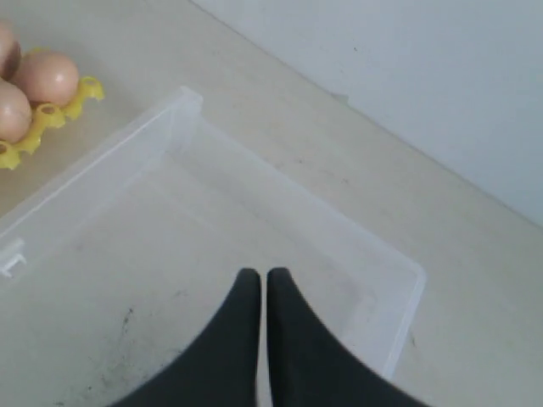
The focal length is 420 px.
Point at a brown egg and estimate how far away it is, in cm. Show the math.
Pixel: (46, 75)
Edge pixels: (43, 102), (48, 51)
Apparent size = √((48 - 43)² + (102 - 51)²) = 51 px
Real size ≈ 4.3 cm
Distance = focal length · real size / apparent size = 420 · 4.3 / 51 = 35.4 cm
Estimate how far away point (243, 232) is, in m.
0.36
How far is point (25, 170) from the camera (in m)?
0.34
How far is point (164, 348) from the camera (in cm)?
29.0
